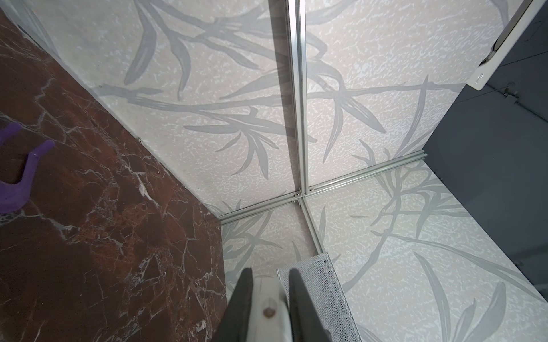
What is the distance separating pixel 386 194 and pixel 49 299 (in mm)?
945

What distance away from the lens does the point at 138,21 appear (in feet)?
1.03

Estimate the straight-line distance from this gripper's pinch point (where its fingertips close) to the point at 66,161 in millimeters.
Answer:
335

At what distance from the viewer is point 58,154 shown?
0.840 ft

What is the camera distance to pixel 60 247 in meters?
0.23

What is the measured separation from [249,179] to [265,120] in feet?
0.82

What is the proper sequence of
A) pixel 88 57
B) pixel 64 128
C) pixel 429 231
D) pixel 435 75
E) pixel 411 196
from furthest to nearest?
pixel 411 196 → pixel 429 231 → pixel 435 75 → pixel 88 57 → pixel 64 128

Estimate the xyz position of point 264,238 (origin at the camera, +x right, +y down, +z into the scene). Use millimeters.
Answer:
(-36, 264, 801)

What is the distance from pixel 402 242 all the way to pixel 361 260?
165mm

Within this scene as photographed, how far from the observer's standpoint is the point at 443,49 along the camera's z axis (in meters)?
0.50

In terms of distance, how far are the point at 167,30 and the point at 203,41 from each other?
0.06 meters

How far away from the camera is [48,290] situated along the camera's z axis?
0.679 ft

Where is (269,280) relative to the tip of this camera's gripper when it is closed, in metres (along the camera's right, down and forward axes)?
(-0.001, -0.006, -0.011)

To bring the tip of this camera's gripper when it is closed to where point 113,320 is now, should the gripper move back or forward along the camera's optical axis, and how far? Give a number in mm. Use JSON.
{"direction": "forward", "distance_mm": 171}

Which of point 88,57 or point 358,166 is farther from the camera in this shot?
point 358,166

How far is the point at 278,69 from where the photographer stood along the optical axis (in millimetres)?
434

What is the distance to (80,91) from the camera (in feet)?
1.04

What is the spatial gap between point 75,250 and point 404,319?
0.82 m

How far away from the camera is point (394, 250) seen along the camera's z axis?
70.3 cm

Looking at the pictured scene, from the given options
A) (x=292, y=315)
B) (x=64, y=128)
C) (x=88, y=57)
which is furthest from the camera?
(x=88, y=57)

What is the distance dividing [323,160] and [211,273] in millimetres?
532

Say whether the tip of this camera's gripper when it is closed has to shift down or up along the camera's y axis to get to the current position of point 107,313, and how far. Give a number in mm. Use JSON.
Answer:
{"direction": "down", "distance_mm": 131}

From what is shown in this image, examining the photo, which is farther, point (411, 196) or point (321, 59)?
point (411, 196)

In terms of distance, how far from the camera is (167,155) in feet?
1.73

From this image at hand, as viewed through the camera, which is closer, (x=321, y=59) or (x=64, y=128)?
(x=64, y=128)

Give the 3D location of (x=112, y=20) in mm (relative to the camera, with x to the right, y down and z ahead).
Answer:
(-254, -222, 304)

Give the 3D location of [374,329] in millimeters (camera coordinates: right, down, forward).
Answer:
(317, 464, 596)
